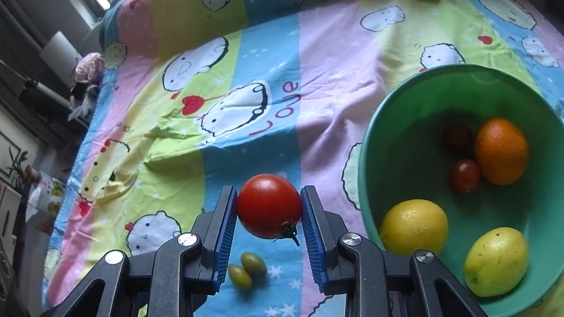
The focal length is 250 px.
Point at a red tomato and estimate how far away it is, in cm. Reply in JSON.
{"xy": [268, 206], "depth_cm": 10.6}
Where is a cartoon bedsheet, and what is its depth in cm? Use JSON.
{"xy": [229, 78], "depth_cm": 41.0}
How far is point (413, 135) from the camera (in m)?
0.21
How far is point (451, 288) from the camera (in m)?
0.05
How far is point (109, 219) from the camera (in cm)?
32.7
